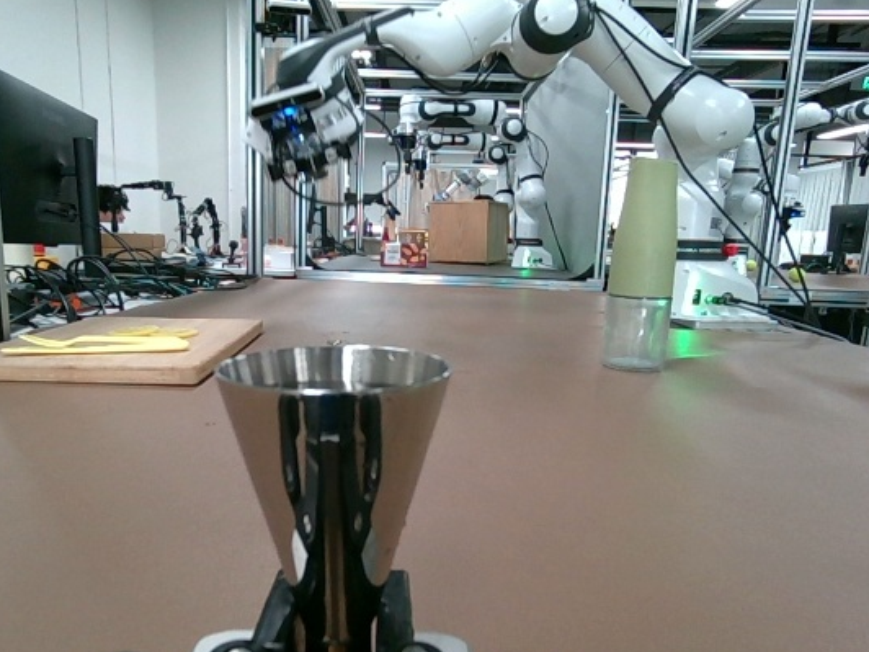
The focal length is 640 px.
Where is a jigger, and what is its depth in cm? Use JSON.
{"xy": [334, 422], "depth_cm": 11.0}
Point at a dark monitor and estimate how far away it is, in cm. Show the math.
Pixel: (43, 136)
Endpoints: (43, 92), (47, 244)
Apparent span = √((47 − 43)² + (244 − 92)²) = 152 px
Actual span ≈ 31.6 cm
Distance from the camera = focal length × actual span / apparent span = 640 × 31.6 / 152 = 133.1 cm
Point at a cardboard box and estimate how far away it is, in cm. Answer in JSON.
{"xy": [467, 229], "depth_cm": 332.1}
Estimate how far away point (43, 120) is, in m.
1.31
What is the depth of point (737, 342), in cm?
94.5
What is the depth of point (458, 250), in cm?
335.0
